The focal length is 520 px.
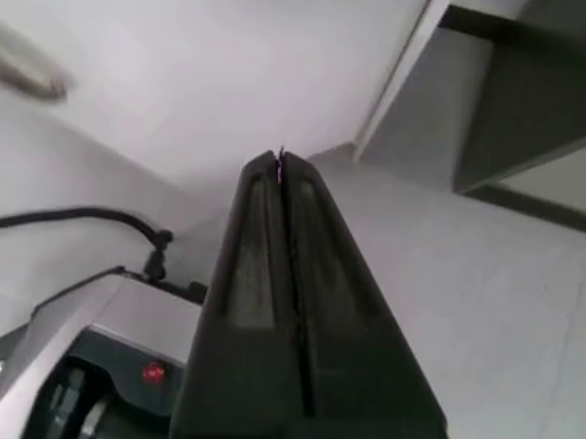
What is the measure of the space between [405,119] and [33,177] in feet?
2.714

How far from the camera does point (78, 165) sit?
3.596ft

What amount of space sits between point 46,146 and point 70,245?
0.241 meters

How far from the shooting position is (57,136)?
3.623 ft

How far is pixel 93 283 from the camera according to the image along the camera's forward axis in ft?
2.642

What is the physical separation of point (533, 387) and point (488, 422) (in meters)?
0.108

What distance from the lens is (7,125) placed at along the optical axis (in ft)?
3.650

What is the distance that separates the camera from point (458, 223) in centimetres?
107.4

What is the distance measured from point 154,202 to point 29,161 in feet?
1.031

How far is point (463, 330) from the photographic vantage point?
1042 millimetres

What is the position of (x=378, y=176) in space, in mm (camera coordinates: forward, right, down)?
(1081, 174, -92)

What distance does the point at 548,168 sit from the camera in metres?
0.678

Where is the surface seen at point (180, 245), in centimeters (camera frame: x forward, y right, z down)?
(106.7, -24.1, 5.5)

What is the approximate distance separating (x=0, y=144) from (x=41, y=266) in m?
0.308

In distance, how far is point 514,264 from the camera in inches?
41.77

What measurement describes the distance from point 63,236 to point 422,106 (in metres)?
0.817

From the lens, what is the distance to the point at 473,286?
105.6 centimetres

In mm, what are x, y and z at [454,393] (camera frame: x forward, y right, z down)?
(1025, 306, 335)
